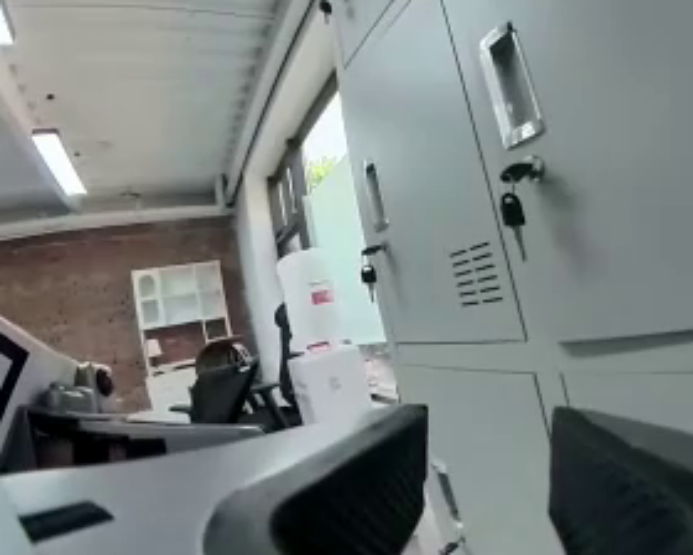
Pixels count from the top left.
Point (664, 11) and point (389, 63): which is further from the camera? point (389, 63)
Could you estimate how much farther point (431, 78) is from the camera than point (560, 330) in centimetres? A rough figure will do. about 11 cm
Give me the range from the camera to point (392, 135). (Unit: centimetres) A rough figure will do. about 47 cm
how far point (389, 63) from point (664, 11)
(Unit: centimetres) A rough figure will do. about 36 cm
What's the distance from my viewpoint to point (617, 107) in centimetres? A rough figure will do. about 19 cm
In this picture, how far from the camera is point (600, 229) in centimetres? A rough figure will do. about 22 cm
Quick check: how far is point (431, 78) from point (600, 229) in centimetres? A rough figure will do. about 26 cm
